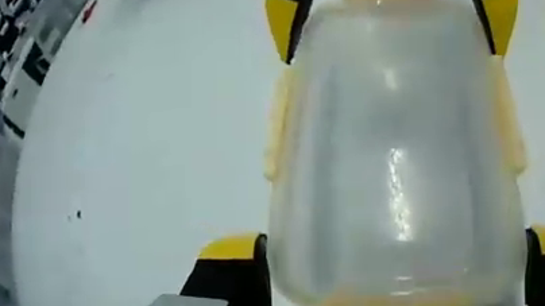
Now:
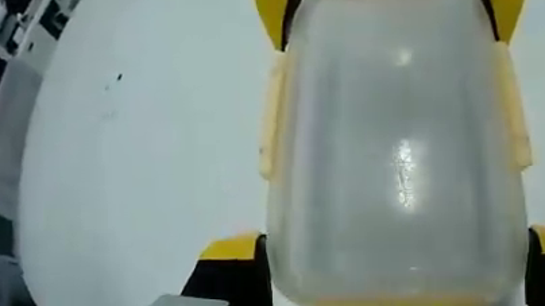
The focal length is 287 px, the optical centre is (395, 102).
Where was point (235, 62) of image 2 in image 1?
[175, 248]
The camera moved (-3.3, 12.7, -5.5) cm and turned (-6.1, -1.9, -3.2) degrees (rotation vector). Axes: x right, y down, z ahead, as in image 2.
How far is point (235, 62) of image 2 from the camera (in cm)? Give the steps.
Same point in image 1: (175, 248)
Lens distortion: too large to triangulate
Depth ~ 22.9 cm
